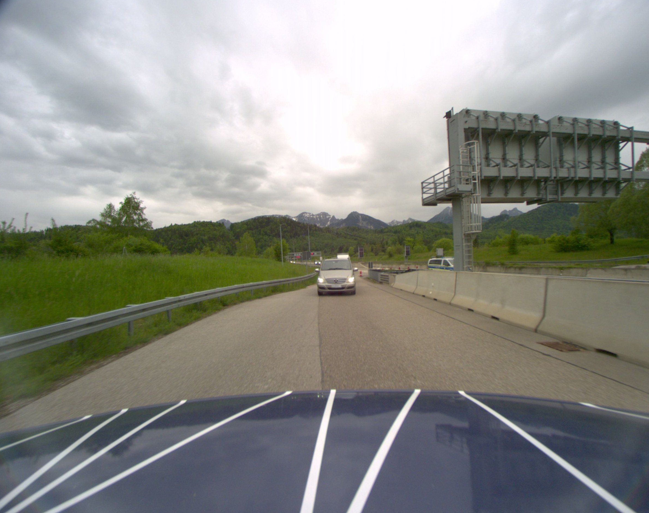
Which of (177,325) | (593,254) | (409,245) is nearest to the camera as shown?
(177,325)

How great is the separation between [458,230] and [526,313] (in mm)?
8101

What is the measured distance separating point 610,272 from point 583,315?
20.7 metres

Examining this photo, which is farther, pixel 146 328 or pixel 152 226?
pixel 152 226

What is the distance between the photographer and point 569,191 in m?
14.7

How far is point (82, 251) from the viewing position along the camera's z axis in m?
15.2

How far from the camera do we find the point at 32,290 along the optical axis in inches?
273

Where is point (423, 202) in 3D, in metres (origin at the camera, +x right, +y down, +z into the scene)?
(5.59, -2.99, 13.92)

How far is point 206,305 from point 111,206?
41729mm

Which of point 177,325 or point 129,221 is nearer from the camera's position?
point 177,325

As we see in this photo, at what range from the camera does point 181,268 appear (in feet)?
47.0

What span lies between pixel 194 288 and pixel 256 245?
59425mm

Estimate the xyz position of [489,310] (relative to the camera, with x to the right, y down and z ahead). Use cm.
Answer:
(450, 147, 656)

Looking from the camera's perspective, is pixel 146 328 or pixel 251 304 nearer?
pixel 146 328

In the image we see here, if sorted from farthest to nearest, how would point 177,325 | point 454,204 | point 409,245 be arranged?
1. point 409,245
2. point 454,204
3. point 177,325

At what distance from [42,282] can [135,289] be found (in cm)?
267

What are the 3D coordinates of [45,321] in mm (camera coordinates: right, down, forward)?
(-5939, 1391, 5528)

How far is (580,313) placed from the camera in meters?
4.23

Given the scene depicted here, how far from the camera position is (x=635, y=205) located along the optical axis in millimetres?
32649

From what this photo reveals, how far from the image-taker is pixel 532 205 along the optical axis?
598 inches

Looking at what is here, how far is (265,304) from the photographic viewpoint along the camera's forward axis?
10530mm

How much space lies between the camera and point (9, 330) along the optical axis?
513 cm

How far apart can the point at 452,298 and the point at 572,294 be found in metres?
4.22
